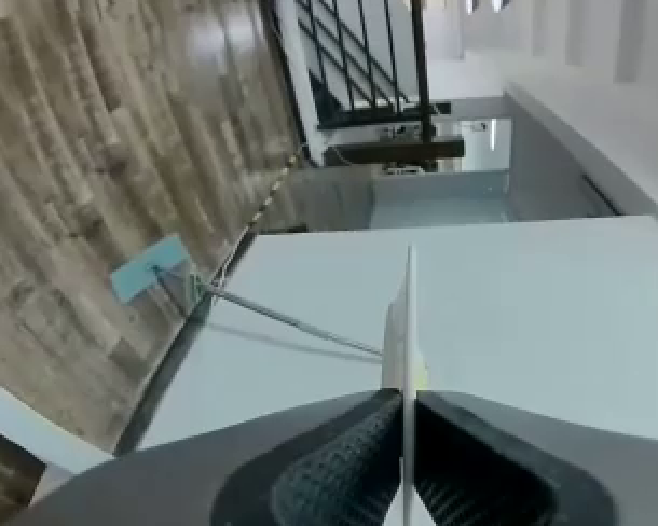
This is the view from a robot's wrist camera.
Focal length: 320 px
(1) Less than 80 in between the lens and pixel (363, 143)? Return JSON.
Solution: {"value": false}
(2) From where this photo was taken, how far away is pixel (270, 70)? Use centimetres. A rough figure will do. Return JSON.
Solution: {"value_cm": 195}
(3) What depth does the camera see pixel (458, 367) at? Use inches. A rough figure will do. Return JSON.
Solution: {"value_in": 34}
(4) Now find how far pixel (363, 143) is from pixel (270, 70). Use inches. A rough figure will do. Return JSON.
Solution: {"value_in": 36}
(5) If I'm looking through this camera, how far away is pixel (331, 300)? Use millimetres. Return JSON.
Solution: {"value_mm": 1214}
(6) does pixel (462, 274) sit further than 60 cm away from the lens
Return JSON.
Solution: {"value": true}
